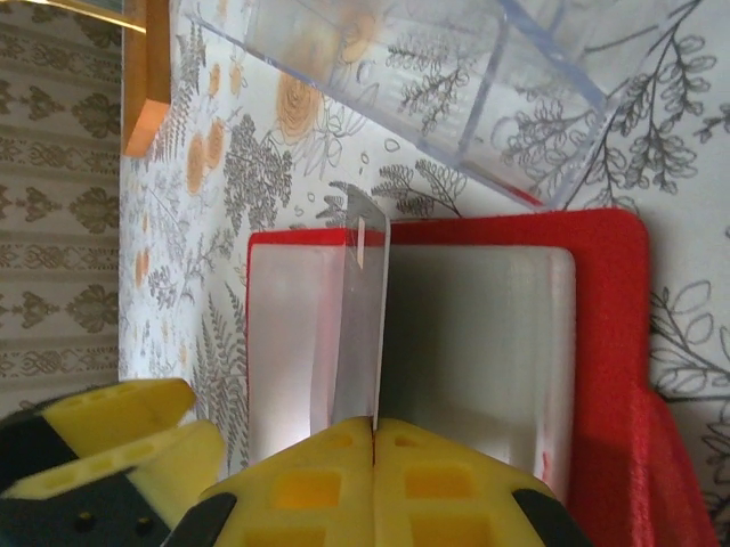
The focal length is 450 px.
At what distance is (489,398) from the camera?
88 mm

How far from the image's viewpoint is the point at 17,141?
0.589 meters

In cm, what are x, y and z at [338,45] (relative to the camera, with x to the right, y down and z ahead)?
(-1.0, -7.9, 15.2)

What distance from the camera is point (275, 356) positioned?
16.7cm

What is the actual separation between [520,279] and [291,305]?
93 millimetres

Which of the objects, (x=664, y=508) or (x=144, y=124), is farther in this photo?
(x=144, y=124)

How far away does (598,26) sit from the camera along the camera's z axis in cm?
8.1

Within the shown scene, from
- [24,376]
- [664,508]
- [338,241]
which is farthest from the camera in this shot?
[24,376]

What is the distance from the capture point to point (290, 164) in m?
0.181

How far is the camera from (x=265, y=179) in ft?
0.659

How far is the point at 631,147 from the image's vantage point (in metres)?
0.076

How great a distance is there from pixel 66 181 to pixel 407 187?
665mm

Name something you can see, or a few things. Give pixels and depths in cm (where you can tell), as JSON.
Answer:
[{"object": "thin pale sheet", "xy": [363, 331]}, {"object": "holder", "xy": [605, 343], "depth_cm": 7.6}, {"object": "pocket", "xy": [479, 343], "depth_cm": 9.1}]

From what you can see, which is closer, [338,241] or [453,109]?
[453,109]

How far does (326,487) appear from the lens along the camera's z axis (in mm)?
71

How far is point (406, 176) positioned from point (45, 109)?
0.698 meters

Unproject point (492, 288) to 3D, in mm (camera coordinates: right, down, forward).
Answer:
(25, 3, 89)

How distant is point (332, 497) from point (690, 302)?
64 mm
